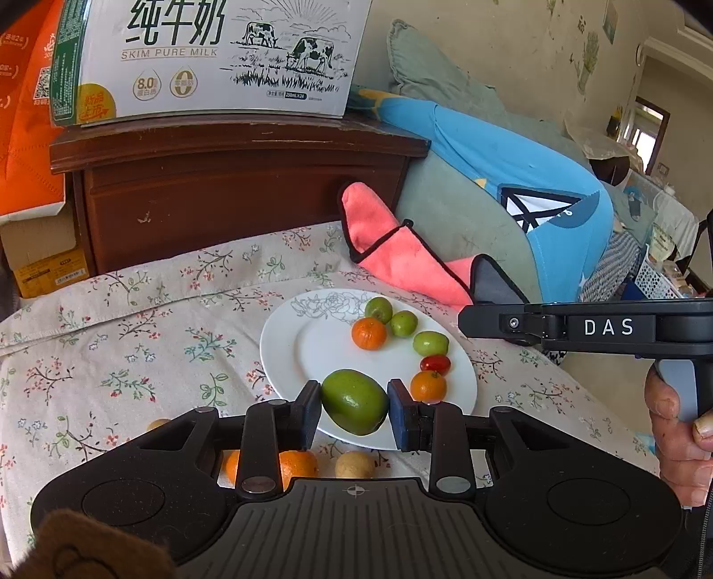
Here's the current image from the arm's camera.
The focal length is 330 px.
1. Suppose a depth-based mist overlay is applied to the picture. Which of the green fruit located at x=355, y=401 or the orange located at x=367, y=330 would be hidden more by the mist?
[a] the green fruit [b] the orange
b
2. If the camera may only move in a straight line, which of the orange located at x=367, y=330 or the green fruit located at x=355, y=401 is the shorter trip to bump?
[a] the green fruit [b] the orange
a
